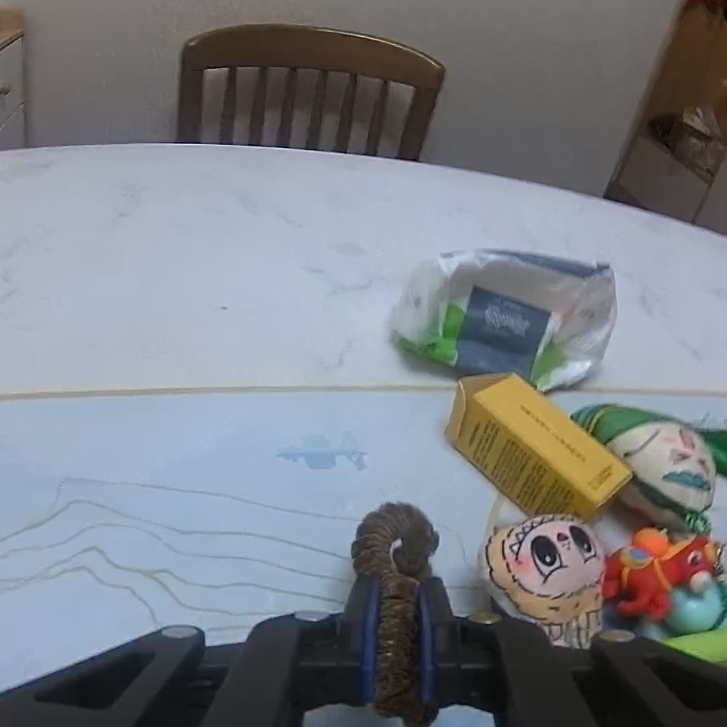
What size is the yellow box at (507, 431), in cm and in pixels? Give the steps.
Real size ≈ 7.7 cm
Edges: (456, 389), (600, 508)
Apparent size = √((600 - 456)² + (508 - 389)²) = 187 px
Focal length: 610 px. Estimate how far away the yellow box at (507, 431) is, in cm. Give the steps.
Depth = focal length × real size / apparent size = 610 × 7.7 / 187 = 25.1 cm
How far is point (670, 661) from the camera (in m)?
0.087
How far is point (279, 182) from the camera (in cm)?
42.5
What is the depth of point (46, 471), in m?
0.211
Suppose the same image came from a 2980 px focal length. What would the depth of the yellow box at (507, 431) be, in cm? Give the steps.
Depth = focal length × real size / apparent size = 2980 × 7.7 / 187 = 122.7 cm
